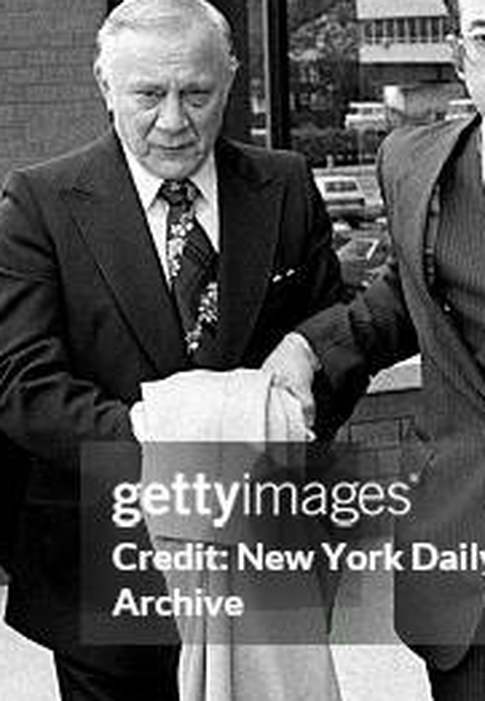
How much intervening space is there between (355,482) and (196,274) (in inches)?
18.0

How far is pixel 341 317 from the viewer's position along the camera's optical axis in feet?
11.3

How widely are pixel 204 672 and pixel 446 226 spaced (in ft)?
2.64

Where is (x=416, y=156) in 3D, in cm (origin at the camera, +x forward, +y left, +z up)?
(335, -29, 32)

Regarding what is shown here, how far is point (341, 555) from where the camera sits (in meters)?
3.49

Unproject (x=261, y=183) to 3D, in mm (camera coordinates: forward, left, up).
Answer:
(3546, -33, 294)

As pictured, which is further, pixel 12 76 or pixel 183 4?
pixel 12 76

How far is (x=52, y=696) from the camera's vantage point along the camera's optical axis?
6.28m

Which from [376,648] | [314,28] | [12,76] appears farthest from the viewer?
[12,76]

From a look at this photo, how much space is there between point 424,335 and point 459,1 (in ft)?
1.74

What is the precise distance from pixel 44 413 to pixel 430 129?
2.66 ft

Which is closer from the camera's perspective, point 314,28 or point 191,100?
point 191,100

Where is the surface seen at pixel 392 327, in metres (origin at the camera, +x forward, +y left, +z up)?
(3.42, -0.25, 0.04)

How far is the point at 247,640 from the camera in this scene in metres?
3.25

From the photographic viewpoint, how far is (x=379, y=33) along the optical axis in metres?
9.03

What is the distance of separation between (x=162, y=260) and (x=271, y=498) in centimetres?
48

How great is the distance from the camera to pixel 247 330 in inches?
137

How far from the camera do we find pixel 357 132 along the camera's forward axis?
9235mm

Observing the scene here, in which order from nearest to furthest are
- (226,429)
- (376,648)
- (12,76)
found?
(226,429), (376,648), (12,76)

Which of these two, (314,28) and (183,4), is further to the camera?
(314,28)

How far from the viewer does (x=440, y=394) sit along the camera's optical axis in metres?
3.23

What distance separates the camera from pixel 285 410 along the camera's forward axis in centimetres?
318

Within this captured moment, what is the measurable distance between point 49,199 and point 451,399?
79cm
